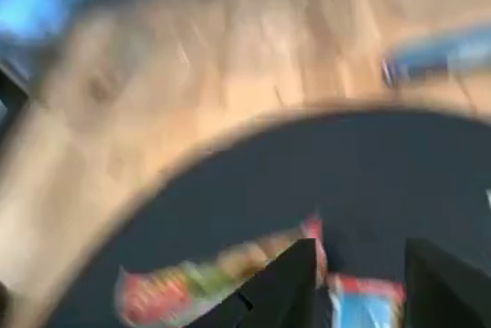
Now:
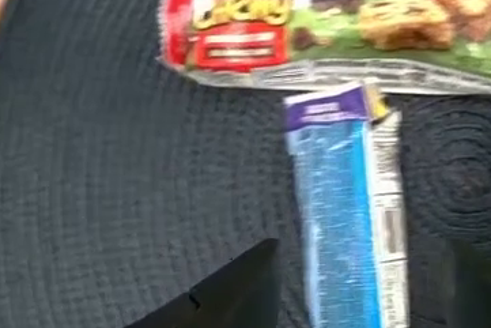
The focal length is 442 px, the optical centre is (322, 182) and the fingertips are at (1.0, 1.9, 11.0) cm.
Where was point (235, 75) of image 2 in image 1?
[164, 319]
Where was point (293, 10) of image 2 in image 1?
[186, 270]
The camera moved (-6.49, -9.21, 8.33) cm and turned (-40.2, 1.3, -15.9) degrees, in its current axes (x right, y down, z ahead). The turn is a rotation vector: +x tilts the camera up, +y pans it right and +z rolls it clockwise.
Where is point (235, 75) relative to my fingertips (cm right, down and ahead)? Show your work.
In image 1: (164, 319)
Lens distortion: small
Without the rotation = (164, 319) rotated by (40.2, -1.3, 15.9) degrees = (153, -59)
Parallax in y = -59 − 75 = -134 px
Pixels from centre = -59 − 182 = -241 px
Depth = (focal length × move down − pixels from centre × move ahead) ÷ parallax = (442 × (-9.21) − (-241) × 8.33) ÷ (-134) = (-4070.82 − (-2007.53)) ÷ (-134) = -2063.29 ÷ (-134) = 15.4 cm
Right of the camera = (x − centre x) × depth ÷ focal length = (235 − 322) × 15.4 ÷ 442 = -3.0 cm
Down from the camera = (y − centre y) × depth ÷ focal length = (75 − 182) × 15.4 ÷ 442 = -3.7 cm
Offset = (right, down, depth) − fingertips = (-3.0, -3.7, 15.4) − (1.0, 1.9, 11.0) = (-4.0, -5.6, 4.4) cm
If I closed now, would that point be between the fingertips? no
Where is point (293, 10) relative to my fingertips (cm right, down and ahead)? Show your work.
In image 1: (186, 270)
Lens distortion: small
Without the rotation = (186, 270) rotated by (40.2, -1.3, 15.9) degrees = (180, -112)
Parallax in y = -112 − 10 = -122 px
Pixels from centre = -112 − 182 = -294 px
Depth = (focal length × move down − pixels from centre × move ahead) ÷ parallax = (442 × (-9.21) − (-294) × 8.33) ÷ (-122) = (-4070.82 − (-2449.02)) ÷ (-122) = -1621.8 ÷ (-122) = 13.3 cm
Right of the camera = (x − centre x) × depth ÷ focal length = (293 − 322) × 13.3 ÷ 442 = -0.9 cm
Down from the camera = (y − centre y) × depth ÷ focal length = (10 − 182) × 13.3 ÷ 442 = -5.2 cm
Offset = (right, down, depth) − fingertips = (-0.9, -5.2, 13.3) − (1.0, 1.9, 11.0) = (-1.9, -7.1, 2.3) cm
If I closed now, would that point be between the fingertips? no
